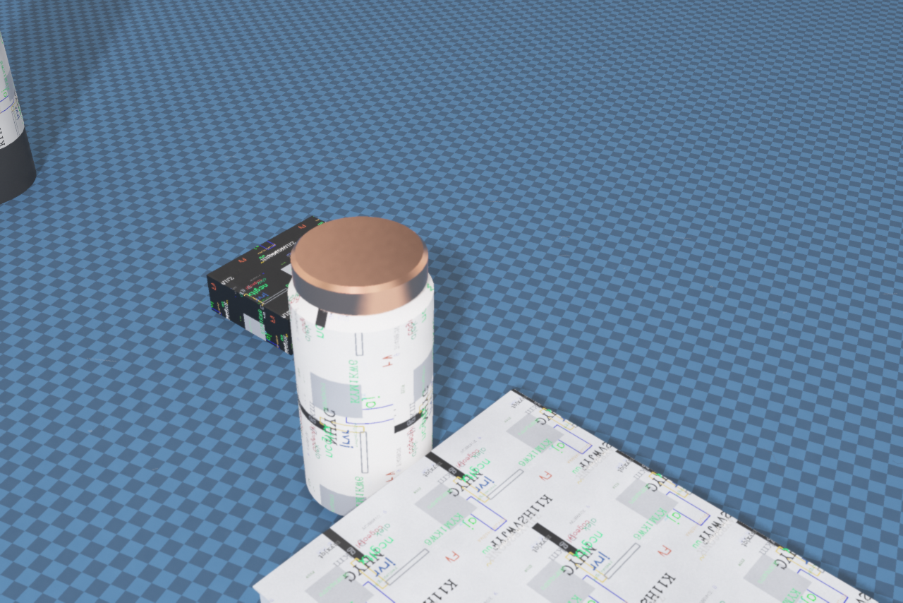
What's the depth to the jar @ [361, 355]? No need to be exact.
That's 42 centimetres.
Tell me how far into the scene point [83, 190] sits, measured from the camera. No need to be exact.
Close to 73 centimetres.
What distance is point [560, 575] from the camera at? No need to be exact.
Close to 42 centimetres.
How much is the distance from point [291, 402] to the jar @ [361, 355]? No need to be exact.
Roughly 15 centimetres in a straight line.
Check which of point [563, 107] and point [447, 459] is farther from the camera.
Point [563, 107] is further away.
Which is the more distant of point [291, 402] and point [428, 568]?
Point [291, 402] is the farther one.
